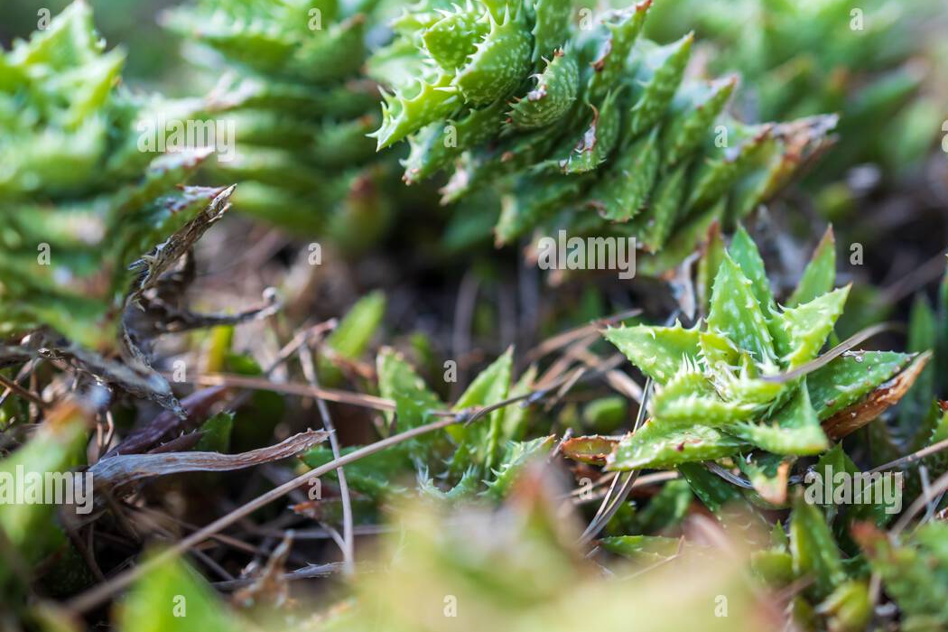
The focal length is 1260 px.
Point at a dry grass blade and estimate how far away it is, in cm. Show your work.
Location: (194, 461)
Edge pixels: (86, 473), (328, 438)
Size in the image = √((328 − 86)² + (473 − 438)²) = 245 px
Physical size ≈ 5.6 cm
Depth = focal length × physical size ÷ size in the image = 1260 × 5.6 ÷ 245 = 28.8 cm
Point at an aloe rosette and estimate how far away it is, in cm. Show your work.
Location: (568, 105)
Edge pixels: (395, 24), (762, 197)
Size in the image = √((762 − 395)² + (197 − 24)²) = 406 px
Physical size ≈ 10.1 cm
Depth = focal length × physical size ÷ size in the image = 1260 × 10.1 ÷ 406 = 31.3 cm
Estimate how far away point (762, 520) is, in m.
0.285
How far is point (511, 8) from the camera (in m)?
0.296
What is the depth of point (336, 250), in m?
0.389
